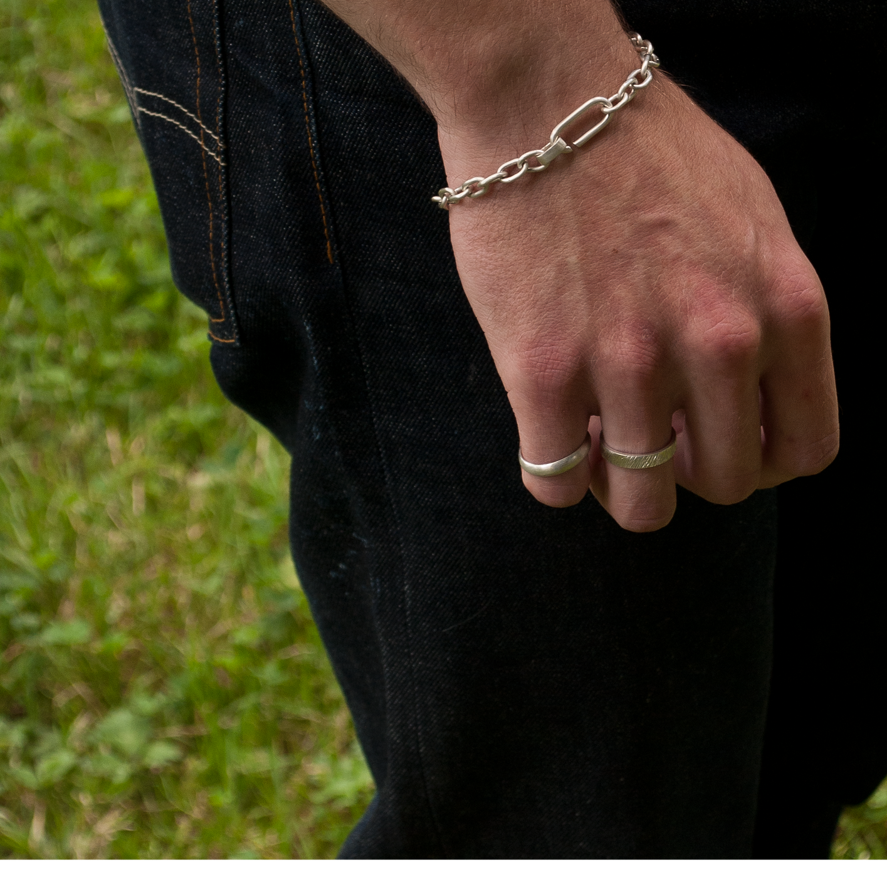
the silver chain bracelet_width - 0.008 m
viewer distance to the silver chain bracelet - 0.611 m
